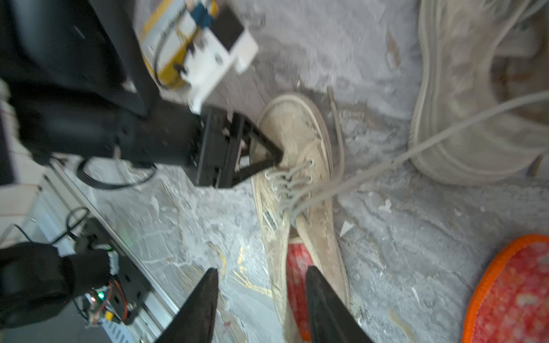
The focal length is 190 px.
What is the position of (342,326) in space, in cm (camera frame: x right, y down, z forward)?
(2.5, 4.6, 6.0)

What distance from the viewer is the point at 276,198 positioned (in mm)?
199

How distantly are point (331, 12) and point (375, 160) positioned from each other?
7.81 inches

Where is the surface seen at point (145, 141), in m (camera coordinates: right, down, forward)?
(-0.091, -0.019, 0.147)

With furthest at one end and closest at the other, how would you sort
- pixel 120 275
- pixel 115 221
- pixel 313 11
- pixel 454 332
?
pixel 115 221
pixel 120 275
pixel 313 11
pixel 454 332

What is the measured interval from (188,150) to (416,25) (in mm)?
290

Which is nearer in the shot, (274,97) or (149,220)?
(274,97)

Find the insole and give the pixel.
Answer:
(296, 260)

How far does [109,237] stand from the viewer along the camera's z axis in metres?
0.353

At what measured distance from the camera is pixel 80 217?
395 millimetres

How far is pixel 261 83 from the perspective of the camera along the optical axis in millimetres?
287

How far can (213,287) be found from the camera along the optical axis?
0.083 m

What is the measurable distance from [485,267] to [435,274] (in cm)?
4.0

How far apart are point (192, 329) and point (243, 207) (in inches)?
8.25

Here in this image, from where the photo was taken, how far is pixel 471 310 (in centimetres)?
17.2

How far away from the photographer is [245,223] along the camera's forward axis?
0.267 metres

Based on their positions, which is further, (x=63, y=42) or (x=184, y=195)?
(x=184, y=195)

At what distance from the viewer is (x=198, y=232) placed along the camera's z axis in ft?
0.956
